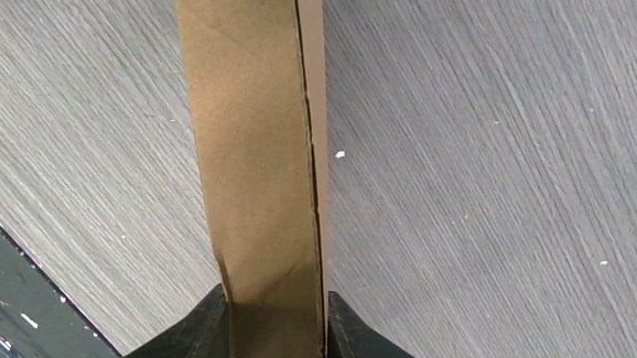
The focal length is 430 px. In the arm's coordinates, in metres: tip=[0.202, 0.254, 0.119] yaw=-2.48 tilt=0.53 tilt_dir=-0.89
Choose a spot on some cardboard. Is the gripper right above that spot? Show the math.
Cardboard: at (251, 35)
Going straight down, the gripper lands at: (277, 296)
Error right in the picture: about -0.005 m
Error up in the picture: about 0.077 m
Picture right, in the arm's axes = (cos(yaw), sin(yaw)) = (cos(-2.48), sin(-2.48)) = (-0.789, -0.614)
Picture up, in the arm's axes = (-sin(yaw), cos(yaw)) = (0.614, -0.789)
Move = error right * picture right + error up * picture up = -0.005 * (-0.789, -0.614) + 0.077 * (0.614, -0.789) = (0.051, -0.058) m
Target = tip + move = (0.202, 0.254) + (0.051, -0.058) = (0.253, 0.196) m
Length of the move = sqrt(0.051^2 + (-0.058)^2) = 0.077 m
Lined up (within 0.02 m)? 0.077 >= 0.02, so no
